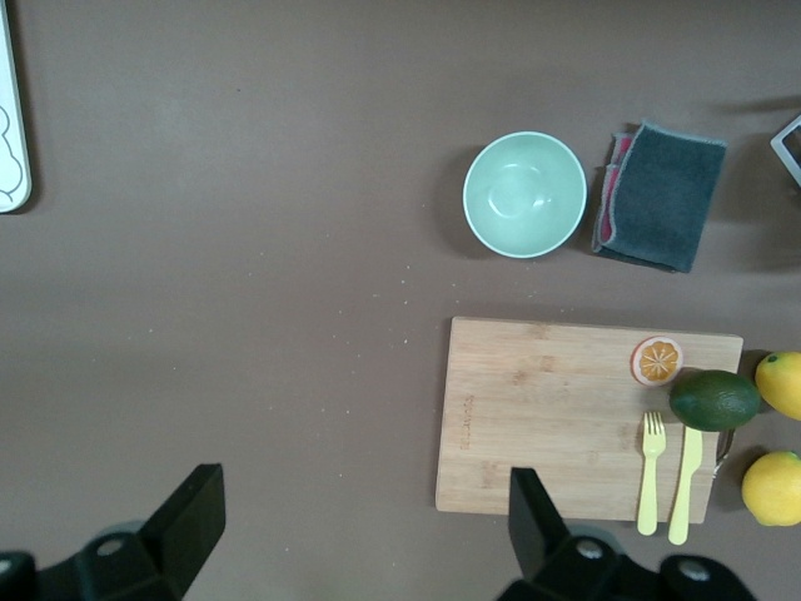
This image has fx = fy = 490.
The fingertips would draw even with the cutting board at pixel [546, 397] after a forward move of 37.5 centimeters.
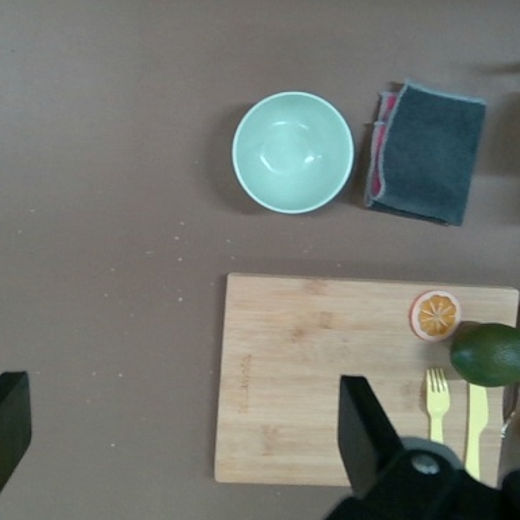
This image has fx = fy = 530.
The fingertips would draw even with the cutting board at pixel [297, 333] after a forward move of 39.5 centimeters.
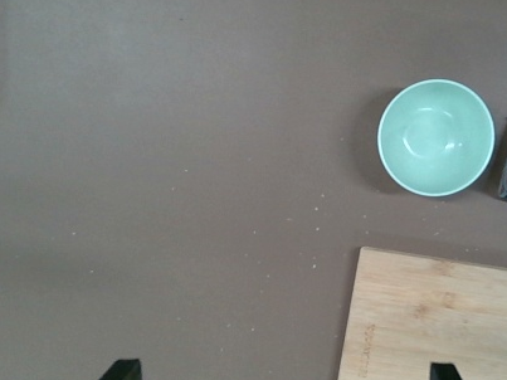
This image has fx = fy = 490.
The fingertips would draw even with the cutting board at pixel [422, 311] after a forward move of 38.7 centimeters.
